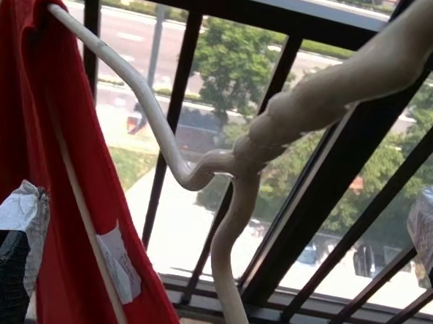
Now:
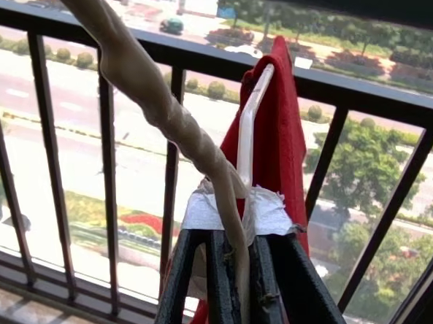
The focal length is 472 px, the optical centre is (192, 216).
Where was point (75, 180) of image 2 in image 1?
out of view
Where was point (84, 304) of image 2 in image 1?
out of view
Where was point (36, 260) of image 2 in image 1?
out of view
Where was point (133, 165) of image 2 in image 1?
out of view
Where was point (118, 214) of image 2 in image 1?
out of view
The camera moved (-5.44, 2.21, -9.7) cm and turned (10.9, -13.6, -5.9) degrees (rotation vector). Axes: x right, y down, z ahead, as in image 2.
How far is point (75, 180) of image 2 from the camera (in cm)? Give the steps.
In image 1: out of view, so can't triangulate
Depth by eye: about 103.7 cm
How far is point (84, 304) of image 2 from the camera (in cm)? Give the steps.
In image 1: out of view, so can't triangulate
Depth by eye: about 127.9 cm
